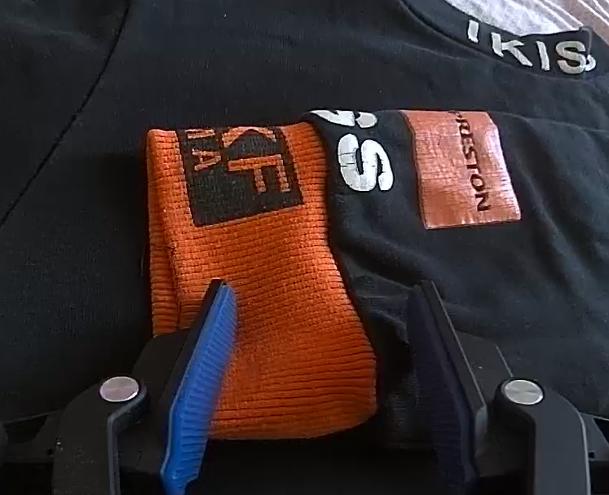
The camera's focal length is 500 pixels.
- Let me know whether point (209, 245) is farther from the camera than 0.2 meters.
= no
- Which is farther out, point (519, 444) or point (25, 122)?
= point (25, 122)
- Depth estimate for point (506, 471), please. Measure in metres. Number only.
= 0.067
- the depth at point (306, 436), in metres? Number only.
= 0.116
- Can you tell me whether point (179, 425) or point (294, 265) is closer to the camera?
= point (179, 425)
